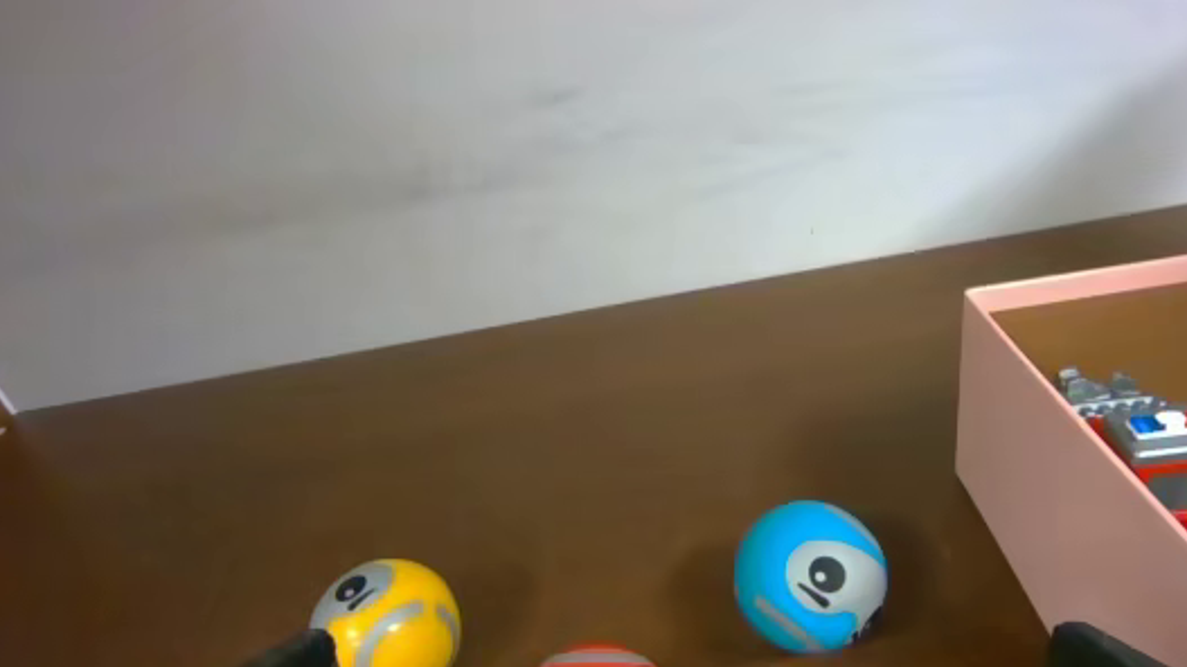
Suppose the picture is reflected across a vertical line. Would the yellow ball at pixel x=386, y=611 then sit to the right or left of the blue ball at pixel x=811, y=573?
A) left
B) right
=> B
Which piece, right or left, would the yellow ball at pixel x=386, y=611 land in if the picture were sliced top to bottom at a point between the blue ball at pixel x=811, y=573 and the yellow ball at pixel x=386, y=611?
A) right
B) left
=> B
